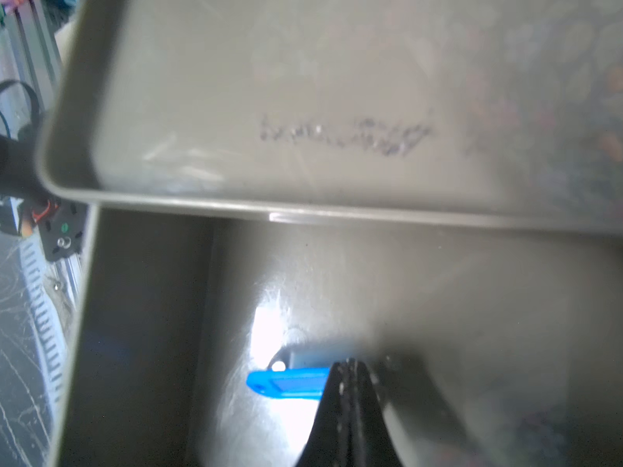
> Could you estimate how far the spot at pixel <374, 334> is from the camera? Use a full sentence.
From where the picture was taken, the spot at pixel <374, 334> is about 11.2 centimeters away.
> The blue-tagged key @ <286, 381>: more than 20 centimeters from the lens or not?
No.
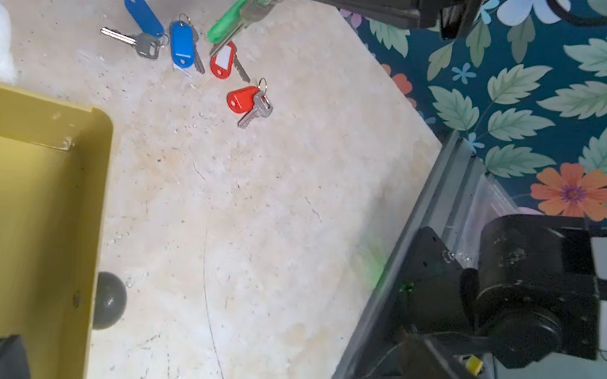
> Could you estimate how far the dark knob @ <109, 297> is from the camera? Use a full sentence.
From where the picture was taken, the dark knob @ <109, 297> is about 21.1 centimeters away.
> The spot at pixel <23, 127>: more than 9 centimeters from the lens or not?
Yes.
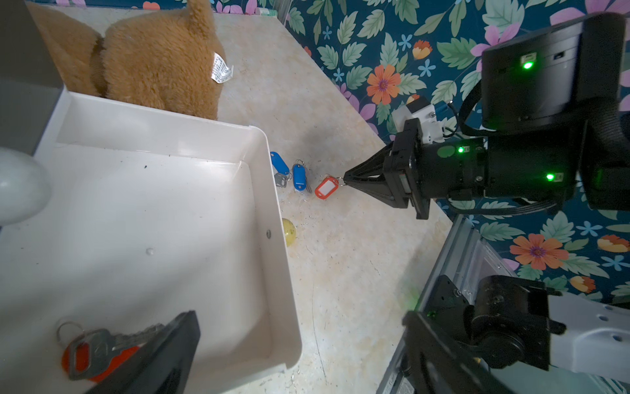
> Could you estimate how far the spot at pixel <439, 355> is from the camera? Use a full sentence.
From where the picture was taken, the spot at pixel <439, 355> is about 7.5 centimeters away.
> The spot at pixel <294, 42>: more than 30 centimeters from the lens or not?
Yes.
